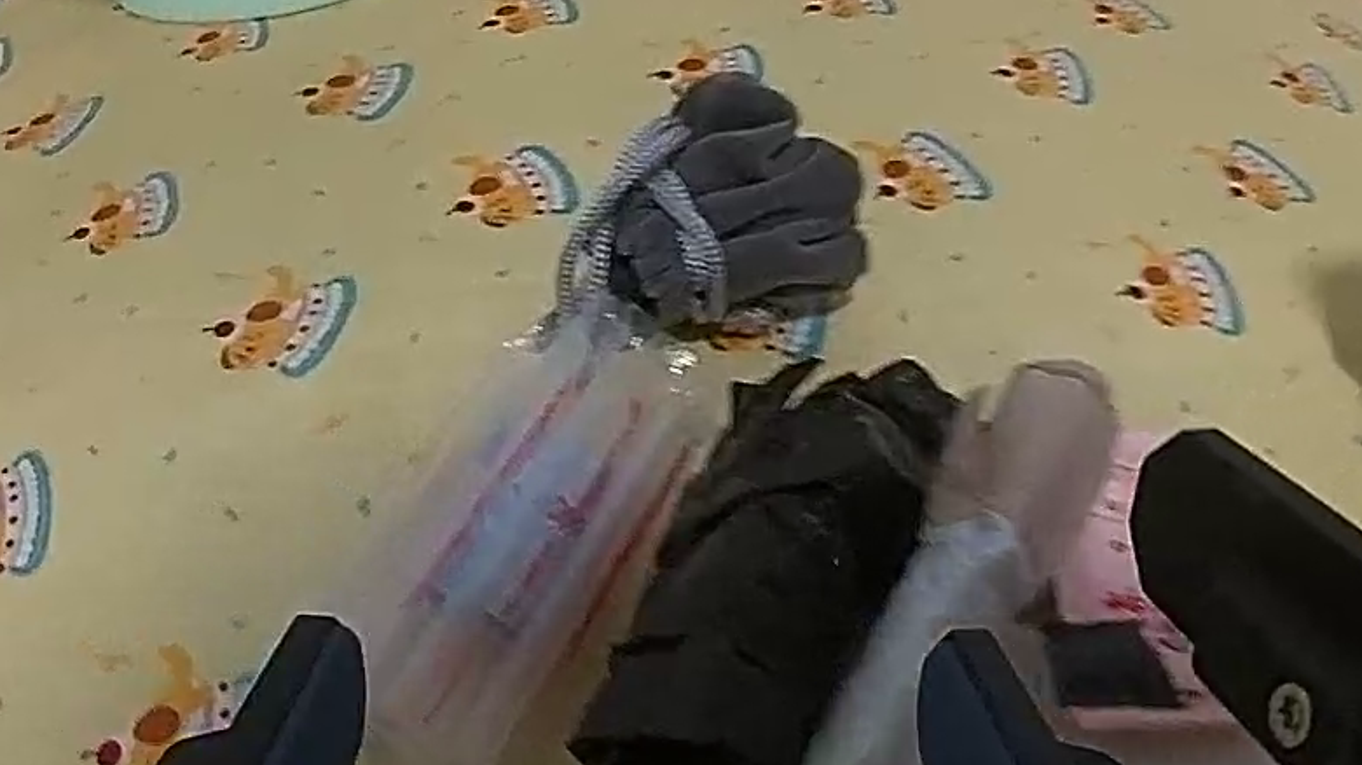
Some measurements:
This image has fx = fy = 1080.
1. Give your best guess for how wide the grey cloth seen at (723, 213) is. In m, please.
Approx. 0.061 m.
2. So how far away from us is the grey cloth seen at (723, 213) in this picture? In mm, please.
Approx. 231 mm.
